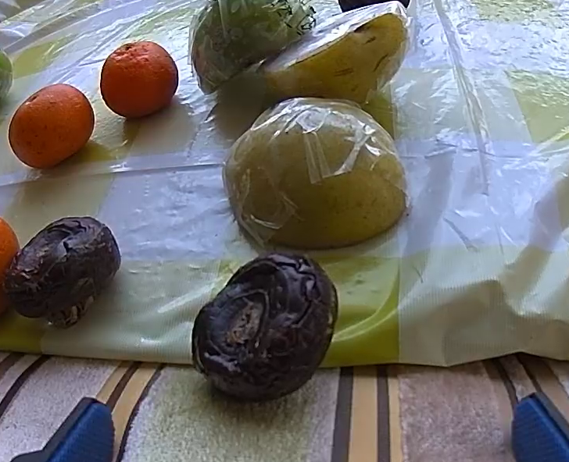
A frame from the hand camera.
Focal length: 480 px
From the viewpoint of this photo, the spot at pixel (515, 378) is 118 mm away.
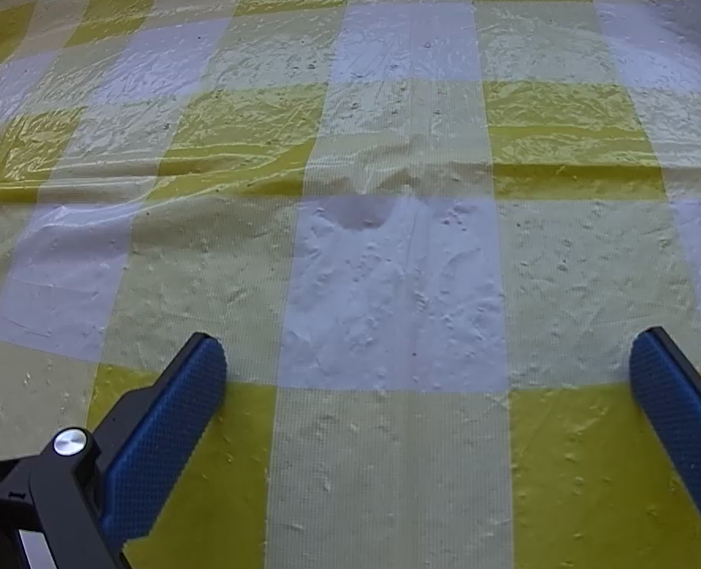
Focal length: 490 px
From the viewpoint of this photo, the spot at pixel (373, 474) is 108 mm away.
